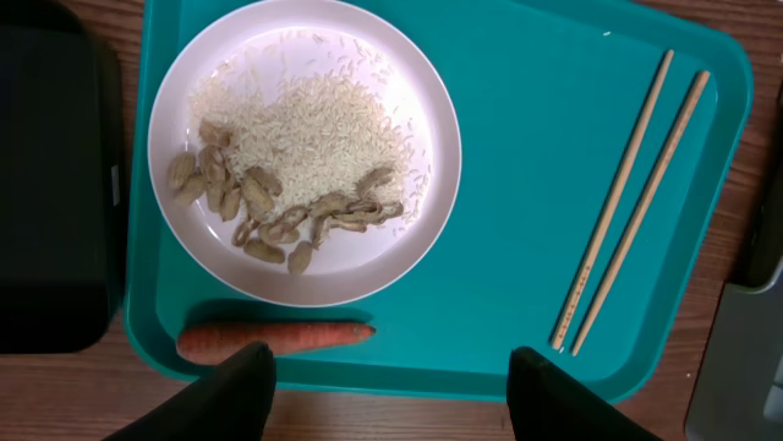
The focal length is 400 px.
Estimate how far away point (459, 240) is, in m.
0.291
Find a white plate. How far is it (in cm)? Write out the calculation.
Pixel: (308, 30)
Endpoints: (148, 153), (460, 153)
Span in the image = 460 - 148 = 312 px
Physical span ≈ 18.4 cm
Depth = focal length × physical span / span in the image = 400 × 18.4 / 312 = 23.6 cm
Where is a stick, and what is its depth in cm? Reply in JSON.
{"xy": [640, 129], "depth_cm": 29.4}
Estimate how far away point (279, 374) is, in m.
0.279
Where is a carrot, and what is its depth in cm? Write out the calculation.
Pixel: (208, 342)
Endpoints: (177, 344), (358, 342)
Span in the image = √((358 - 177)² + (344 - 342)²) = 181 px
Physical span ≈ 11.7 cm
Depth = focal length × physical span / span in the image = 400 × 11.7 / 181 = 25.9 cm
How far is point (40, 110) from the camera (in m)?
0.227
